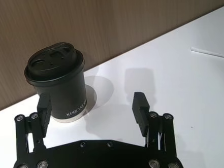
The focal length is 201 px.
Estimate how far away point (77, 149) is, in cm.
11.8
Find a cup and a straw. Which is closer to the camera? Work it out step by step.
Cup: at (56, 82), depth ≈ 26.1 cm
Straw: at (220, 54), depth ≈ 38.2 cm
Comparison: 26.1 < 38.2
Answer: cup
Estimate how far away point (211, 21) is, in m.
0.504
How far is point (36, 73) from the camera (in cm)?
26.8
